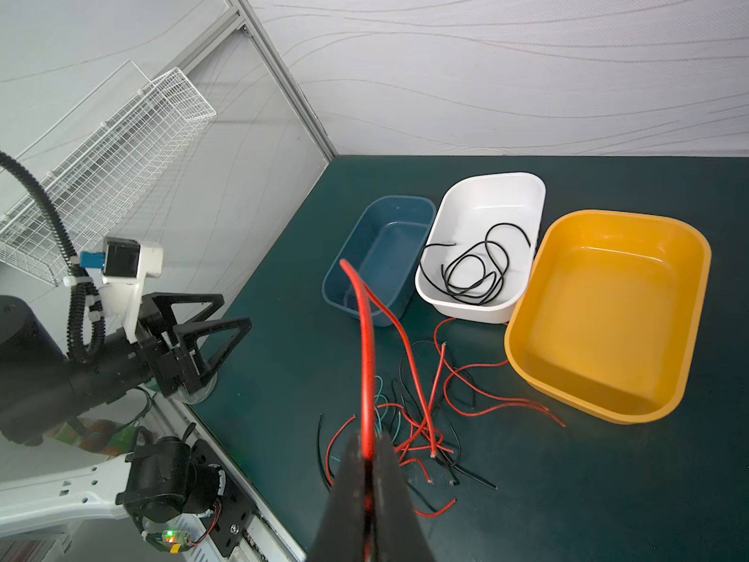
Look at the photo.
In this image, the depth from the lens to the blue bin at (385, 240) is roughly 0.666 m.
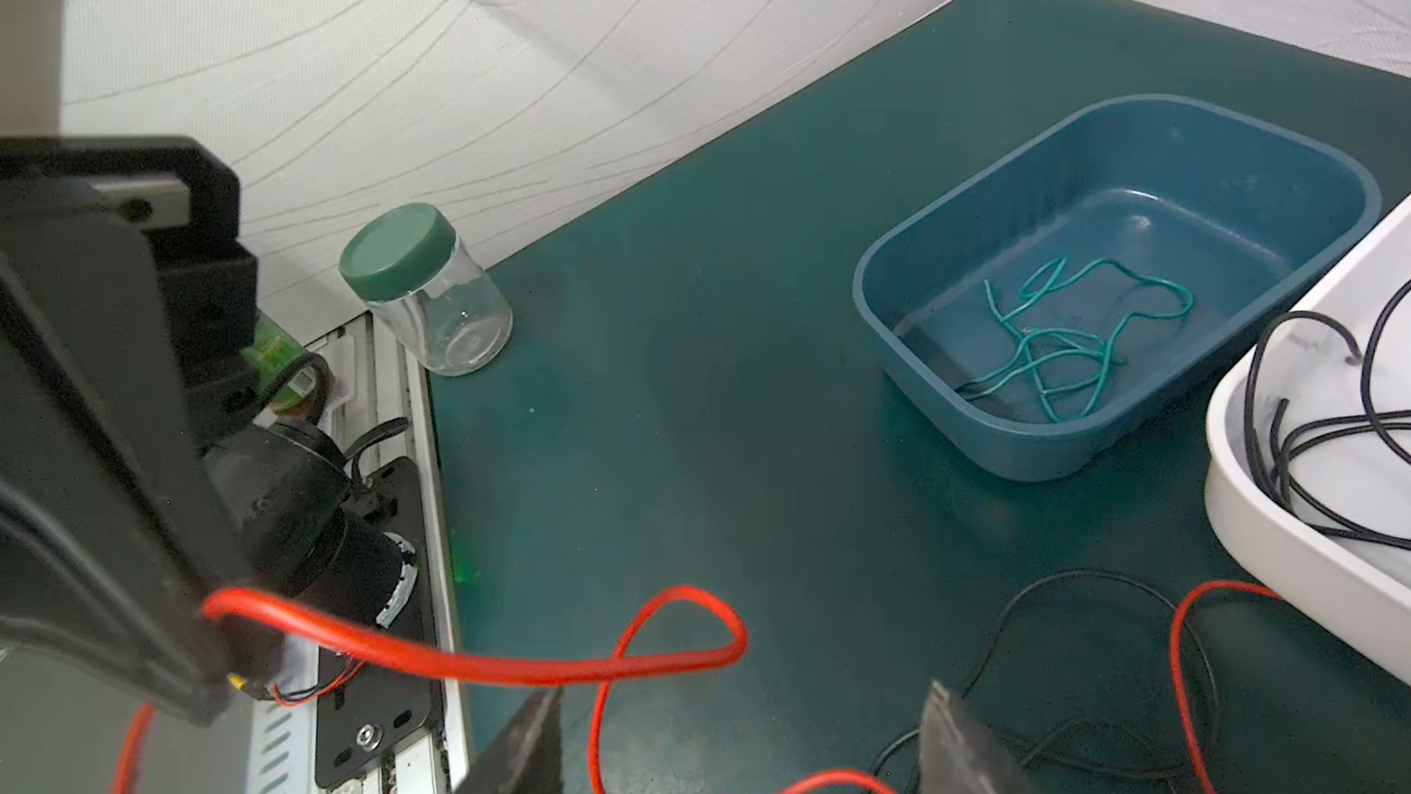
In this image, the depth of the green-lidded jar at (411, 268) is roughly 0.436 m.
